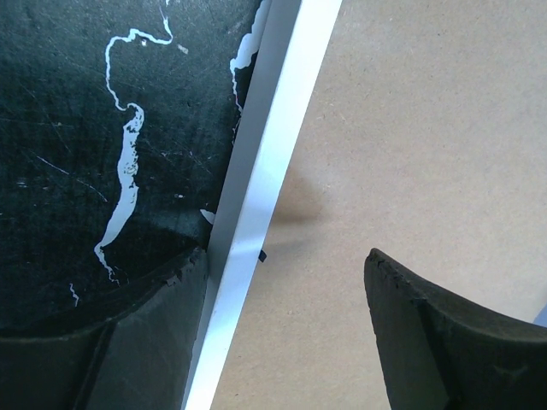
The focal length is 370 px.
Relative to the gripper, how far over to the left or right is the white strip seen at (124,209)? 0.051 metres to the left
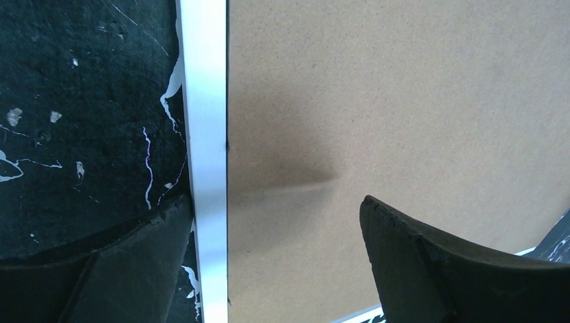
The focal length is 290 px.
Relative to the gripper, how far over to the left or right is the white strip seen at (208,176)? 0.031 metres to the left
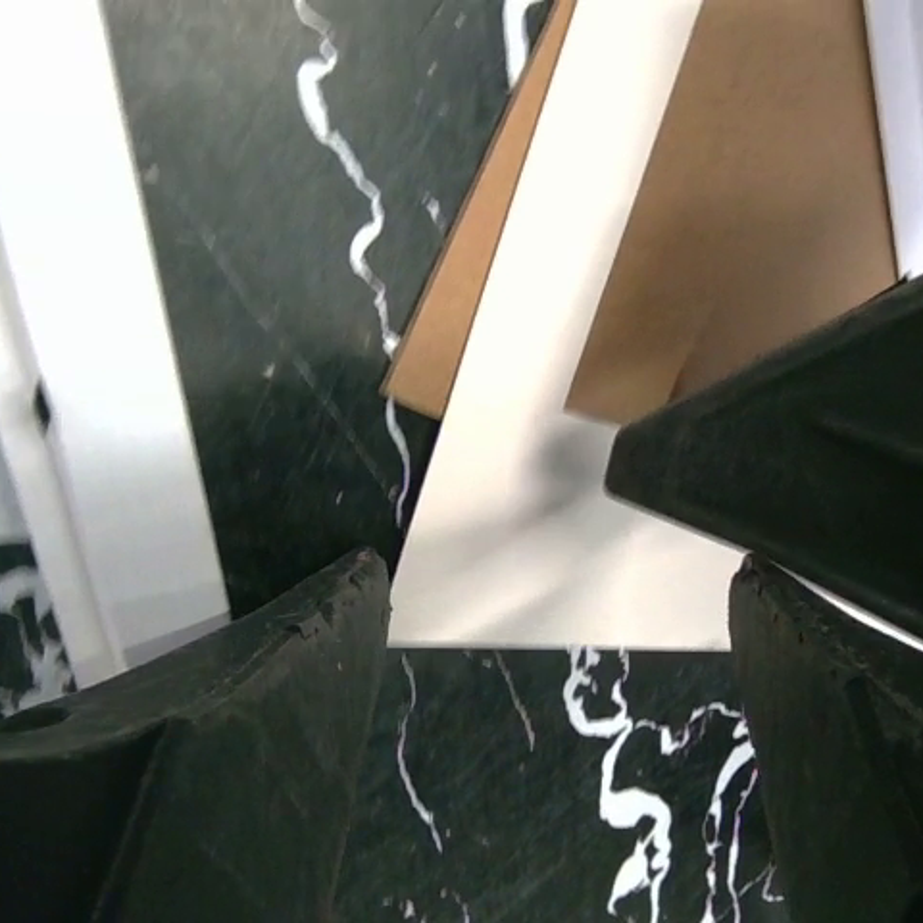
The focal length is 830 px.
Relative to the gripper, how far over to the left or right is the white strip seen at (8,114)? 0.064 metres to the left
